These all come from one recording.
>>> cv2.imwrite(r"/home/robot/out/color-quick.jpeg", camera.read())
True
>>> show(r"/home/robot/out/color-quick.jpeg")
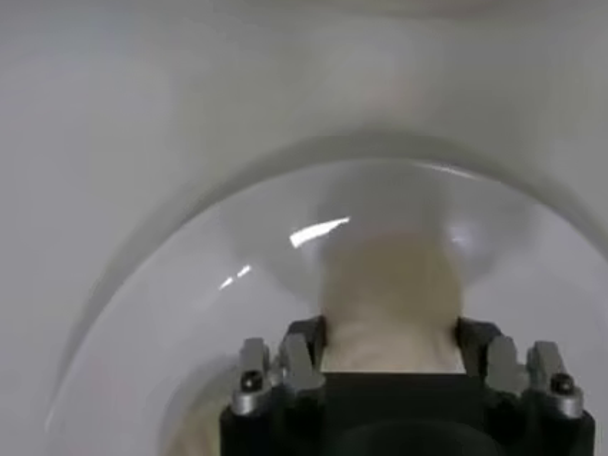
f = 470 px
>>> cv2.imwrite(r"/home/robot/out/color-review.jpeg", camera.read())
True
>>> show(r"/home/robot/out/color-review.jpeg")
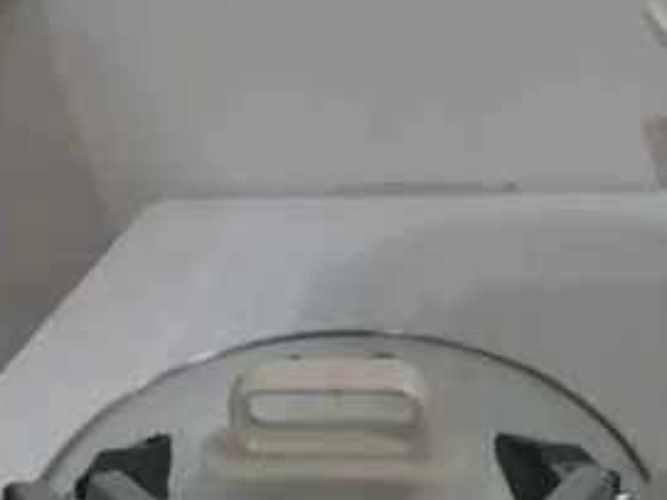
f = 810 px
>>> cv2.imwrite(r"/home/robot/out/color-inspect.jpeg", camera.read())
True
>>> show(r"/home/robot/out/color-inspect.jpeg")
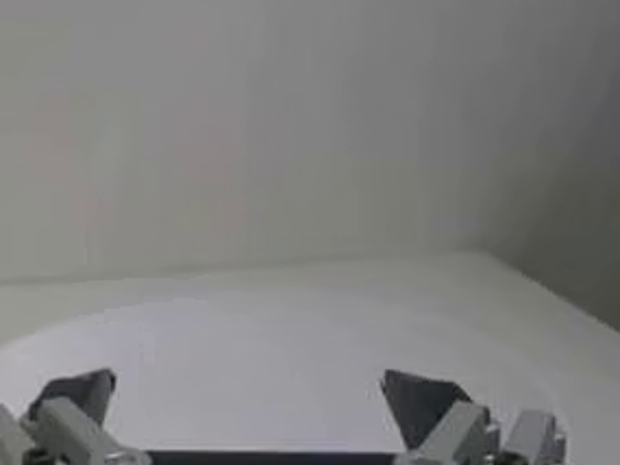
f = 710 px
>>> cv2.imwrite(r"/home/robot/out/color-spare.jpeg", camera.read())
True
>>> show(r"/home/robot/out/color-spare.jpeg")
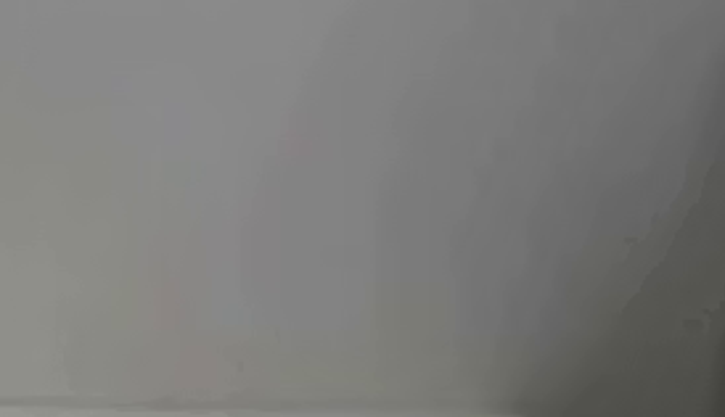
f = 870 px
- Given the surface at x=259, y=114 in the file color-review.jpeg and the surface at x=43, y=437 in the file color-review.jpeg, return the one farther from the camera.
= surface at x=259, y=114 in the file color-review.jpeg
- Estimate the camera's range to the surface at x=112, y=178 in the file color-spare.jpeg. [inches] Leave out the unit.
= 25.1
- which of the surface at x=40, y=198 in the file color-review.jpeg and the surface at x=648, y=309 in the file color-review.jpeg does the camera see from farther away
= surface at x=40, y=198 in the file color-review.jpeg
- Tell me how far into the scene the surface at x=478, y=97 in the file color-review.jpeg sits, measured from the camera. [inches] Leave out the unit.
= 27.0
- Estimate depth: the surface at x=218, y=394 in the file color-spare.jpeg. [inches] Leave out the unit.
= 26.3
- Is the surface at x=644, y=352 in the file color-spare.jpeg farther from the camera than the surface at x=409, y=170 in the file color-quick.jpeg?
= Yes.
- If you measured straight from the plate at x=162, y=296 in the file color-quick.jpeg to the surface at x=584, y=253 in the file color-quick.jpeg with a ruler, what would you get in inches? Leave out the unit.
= 8.7
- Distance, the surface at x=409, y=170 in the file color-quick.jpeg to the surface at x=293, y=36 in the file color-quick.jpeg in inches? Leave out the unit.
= 4.1
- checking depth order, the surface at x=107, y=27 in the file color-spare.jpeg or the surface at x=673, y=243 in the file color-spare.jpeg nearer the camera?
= surface at x=107, y=27 in the file color-spare.jpeg
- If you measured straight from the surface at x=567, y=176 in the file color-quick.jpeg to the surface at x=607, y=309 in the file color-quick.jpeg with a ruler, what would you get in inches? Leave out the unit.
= 3.1
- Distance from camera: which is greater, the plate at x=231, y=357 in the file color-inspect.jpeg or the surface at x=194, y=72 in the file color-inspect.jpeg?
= surface at x=194, y=72 in the file color-inspect.jpeg
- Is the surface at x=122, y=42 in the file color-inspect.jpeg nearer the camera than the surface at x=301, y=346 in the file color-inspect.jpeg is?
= No.
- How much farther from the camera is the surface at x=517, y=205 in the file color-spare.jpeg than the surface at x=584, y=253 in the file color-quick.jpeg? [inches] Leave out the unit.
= 18.5
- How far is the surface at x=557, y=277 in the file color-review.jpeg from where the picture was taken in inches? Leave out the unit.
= 21.9
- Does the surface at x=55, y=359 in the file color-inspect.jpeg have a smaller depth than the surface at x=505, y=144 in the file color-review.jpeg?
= Yes.
